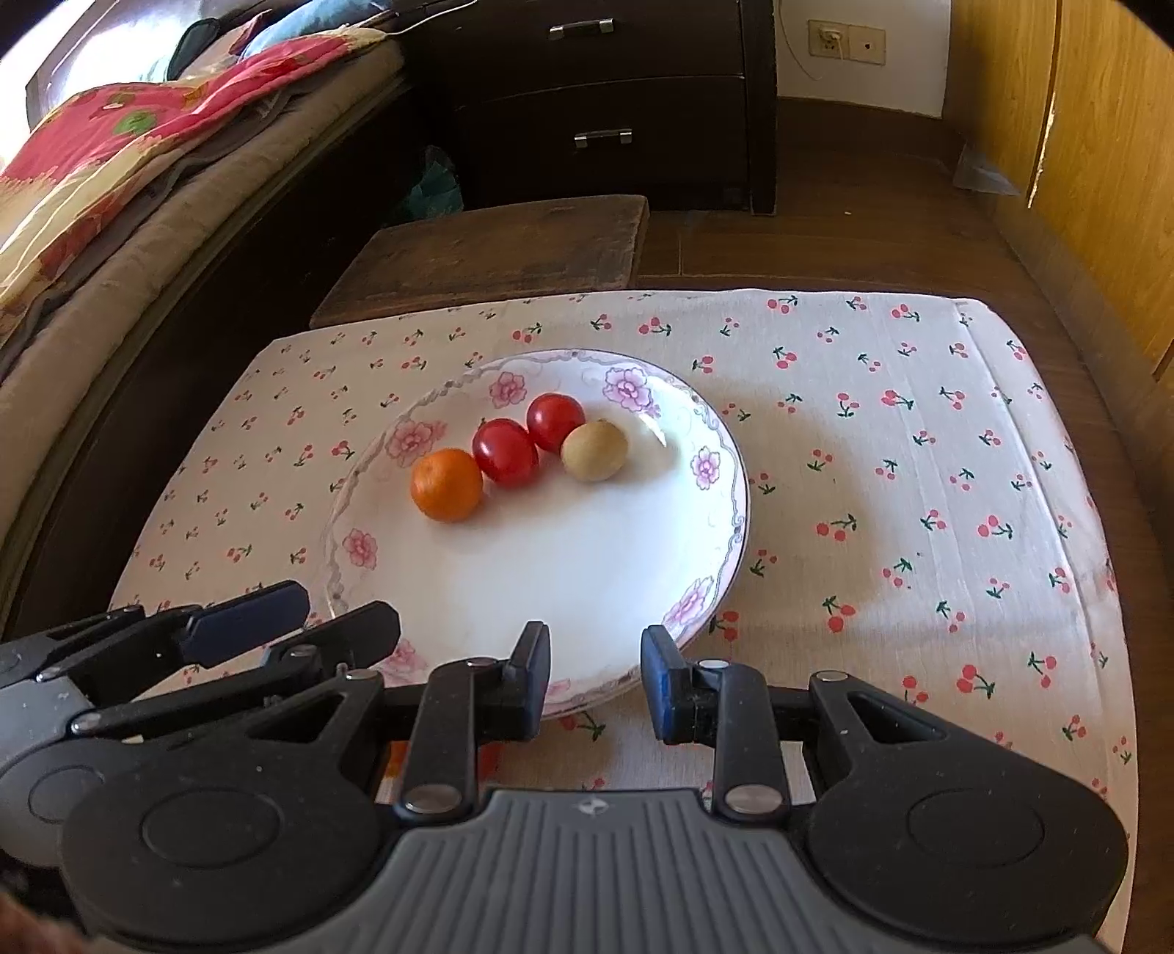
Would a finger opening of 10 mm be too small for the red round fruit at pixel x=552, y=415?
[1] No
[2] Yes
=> [2] Yes
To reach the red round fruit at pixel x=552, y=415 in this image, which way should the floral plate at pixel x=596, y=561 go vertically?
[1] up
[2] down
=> [1] up
